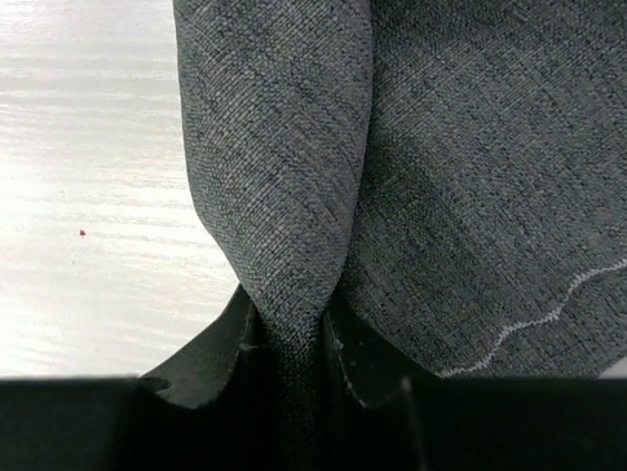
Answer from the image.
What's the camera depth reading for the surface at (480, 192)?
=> 13.6 cm.
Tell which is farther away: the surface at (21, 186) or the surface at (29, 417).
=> The surface at (21, 186) is more distant.
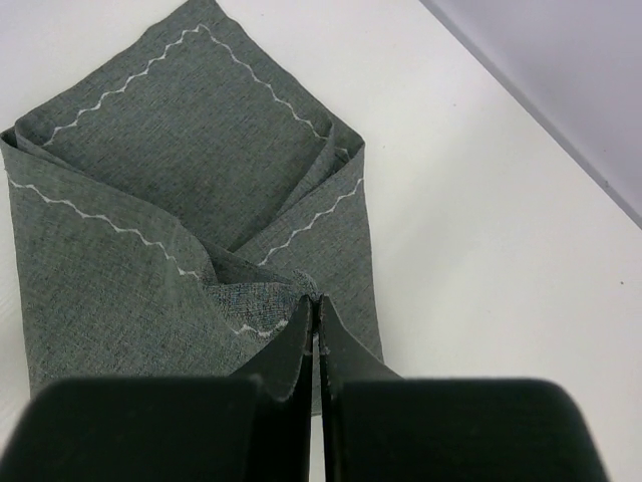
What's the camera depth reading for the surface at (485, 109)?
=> 40.9 cm.
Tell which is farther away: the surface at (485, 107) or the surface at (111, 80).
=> The surface at (485, 107) is more distant.
